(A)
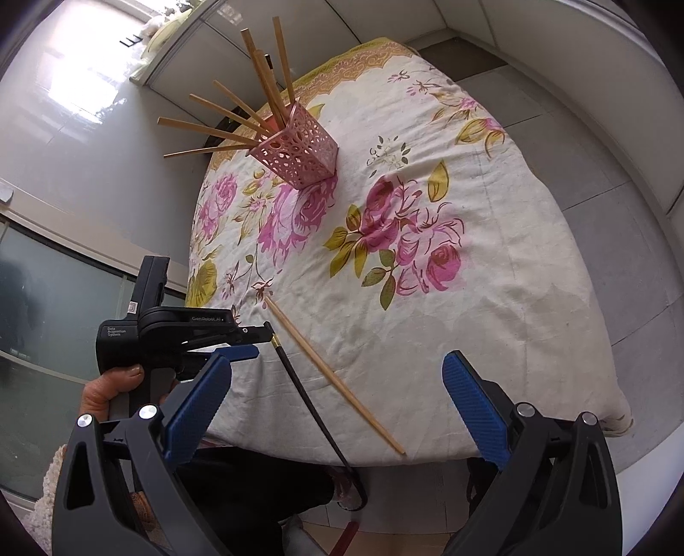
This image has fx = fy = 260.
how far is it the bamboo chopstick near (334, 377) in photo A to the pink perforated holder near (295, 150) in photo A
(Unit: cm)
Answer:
26.1 centimeters or so.
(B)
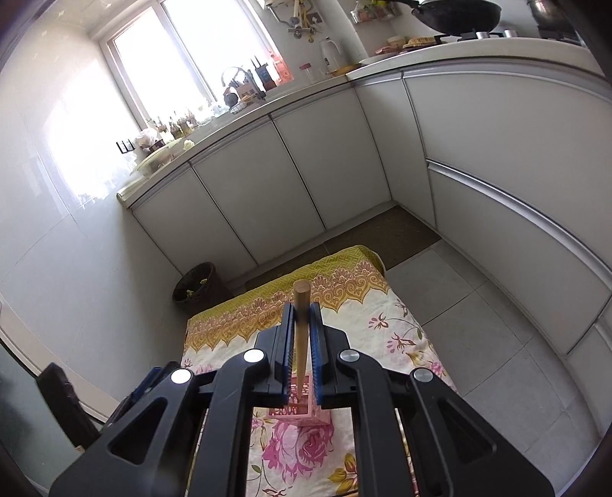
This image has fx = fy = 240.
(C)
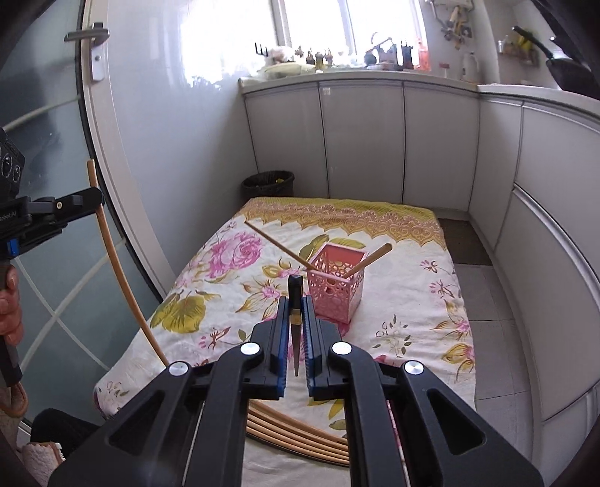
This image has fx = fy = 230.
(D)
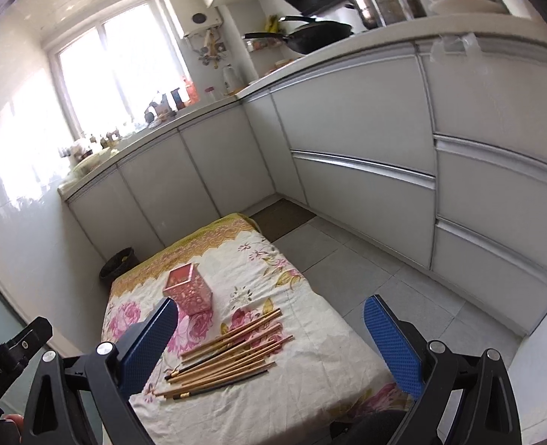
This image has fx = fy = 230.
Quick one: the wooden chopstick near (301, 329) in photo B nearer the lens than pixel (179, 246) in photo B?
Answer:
yes
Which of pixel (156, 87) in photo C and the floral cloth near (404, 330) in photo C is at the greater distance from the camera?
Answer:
Pixel (156, 87) in photo C is more distant.
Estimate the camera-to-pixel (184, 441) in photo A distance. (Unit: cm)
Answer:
That's 6.3 centimeters.
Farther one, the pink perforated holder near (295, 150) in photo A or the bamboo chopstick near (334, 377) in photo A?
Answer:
It's the pink perforated holder.
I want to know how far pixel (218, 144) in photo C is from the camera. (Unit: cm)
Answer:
Approximately 90.3 centimeters.
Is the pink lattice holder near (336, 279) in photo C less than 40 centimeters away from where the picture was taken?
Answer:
yes
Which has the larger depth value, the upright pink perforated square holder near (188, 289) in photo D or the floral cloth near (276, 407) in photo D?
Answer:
The upright pink perforated square holder is the farther one.
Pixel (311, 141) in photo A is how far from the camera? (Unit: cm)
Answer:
The depth is 29.8 centimeters.
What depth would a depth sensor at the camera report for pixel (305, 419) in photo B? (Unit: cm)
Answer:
I'd estimate 29.2 centimeters.
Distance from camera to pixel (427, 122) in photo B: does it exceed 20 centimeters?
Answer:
yes
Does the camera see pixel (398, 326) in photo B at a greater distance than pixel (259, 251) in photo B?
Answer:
no
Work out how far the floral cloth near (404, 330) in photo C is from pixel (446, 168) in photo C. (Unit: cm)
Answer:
approx 98.9 centimeters
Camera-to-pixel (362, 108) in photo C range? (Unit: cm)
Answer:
Estimated at 89.7 centimeters.
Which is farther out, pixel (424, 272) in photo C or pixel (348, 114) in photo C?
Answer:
Looks like pixel (348, 114) in photo C.
